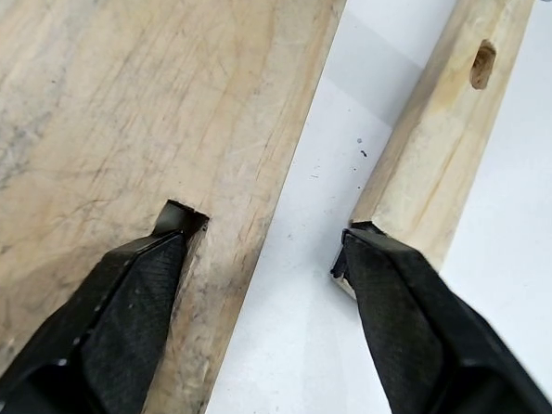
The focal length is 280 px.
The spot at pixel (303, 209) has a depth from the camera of 11.5 cm.
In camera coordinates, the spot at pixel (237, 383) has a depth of 9.5 cm.
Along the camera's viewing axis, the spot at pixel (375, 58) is 13.5 cm out.
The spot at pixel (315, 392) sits 10.1 cm from the camera.
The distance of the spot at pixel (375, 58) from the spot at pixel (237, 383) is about 14.8 cm.
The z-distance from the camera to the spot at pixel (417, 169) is 11.6 cm.
